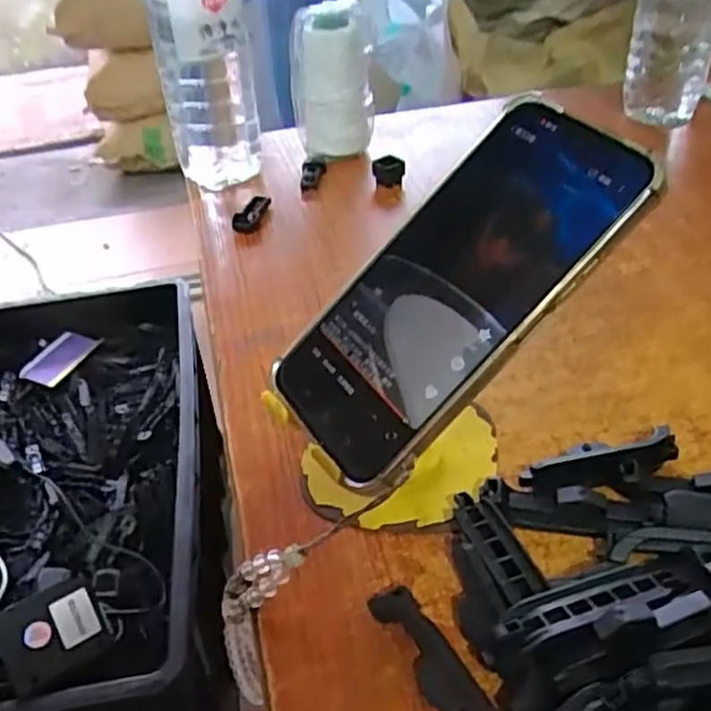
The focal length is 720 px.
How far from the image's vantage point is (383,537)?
12.39 inches

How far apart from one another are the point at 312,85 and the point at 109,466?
0.484 m

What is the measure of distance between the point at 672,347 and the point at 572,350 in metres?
0.055

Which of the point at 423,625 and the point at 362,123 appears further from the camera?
the point at 362,123

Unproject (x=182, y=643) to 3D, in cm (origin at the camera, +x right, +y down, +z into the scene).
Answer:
(-14.6, 24.3, 60.6)

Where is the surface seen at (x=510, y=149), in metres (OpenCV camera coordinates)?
(0.066, -0.088, 0.305)

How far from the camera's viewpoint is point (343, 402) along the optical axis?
29.8 cm

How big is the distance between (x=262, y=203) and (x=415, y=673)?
0.374 meters

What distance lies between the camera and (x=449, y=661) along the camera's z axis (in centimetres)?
26.2

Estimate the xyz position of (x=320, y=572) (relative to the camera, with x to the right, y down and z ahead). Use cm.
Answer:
(-1.5, 9.2, 30.4)

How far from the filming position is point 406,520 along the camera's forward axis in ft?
1.050

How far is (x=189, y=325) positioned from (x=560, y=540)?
72.3cm

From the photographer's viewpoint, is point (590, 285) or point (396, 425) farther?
point (590, 285)

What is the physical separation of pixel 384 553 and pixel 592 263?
14.7 centimetres

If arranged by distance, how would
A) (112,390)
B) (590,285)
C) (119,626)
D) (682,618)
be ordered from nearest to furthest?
(682,618)
(590,285)
(119,626)
(112,390)

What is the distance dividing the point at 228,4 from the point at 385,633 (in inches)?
17.65

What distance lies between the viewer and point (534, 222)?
287mm

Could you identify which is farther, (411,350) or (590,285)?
(590,285)

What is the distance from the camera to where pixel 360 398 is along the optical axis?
0.295m

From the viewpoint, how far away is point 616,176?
0.887 feet

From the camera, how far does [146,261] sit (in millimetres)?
1717

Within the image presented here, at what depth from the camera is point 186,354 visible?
92.4 cm

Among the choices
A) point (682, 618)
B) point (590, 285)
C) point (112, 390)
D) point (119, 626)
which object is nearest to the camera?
point (682, 618)
